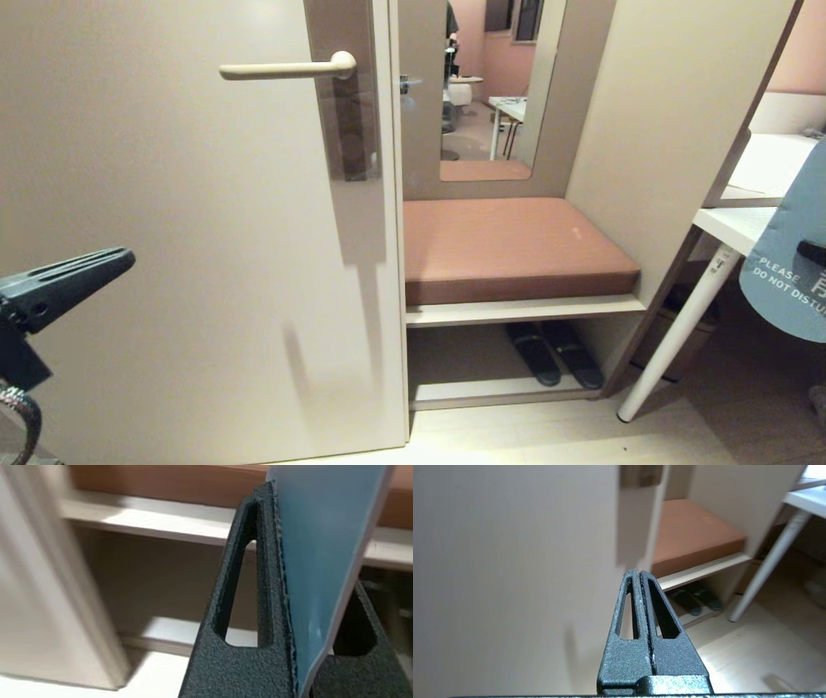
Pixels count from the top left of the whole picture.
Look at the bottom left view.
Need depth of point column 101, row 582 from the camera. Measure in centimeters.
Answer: 110 centimeters.
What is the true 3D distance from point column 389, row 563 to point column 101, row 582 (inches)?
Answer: 26 inches.
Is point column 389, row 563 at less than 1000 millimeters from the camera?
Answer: Yep.
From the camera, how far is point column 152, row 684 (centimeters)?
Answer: 103 centimeters.
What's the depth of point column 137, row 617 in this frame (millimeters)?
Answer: 1054 millimeters.
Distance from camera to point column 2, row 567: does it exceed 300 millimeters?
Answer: Yep.
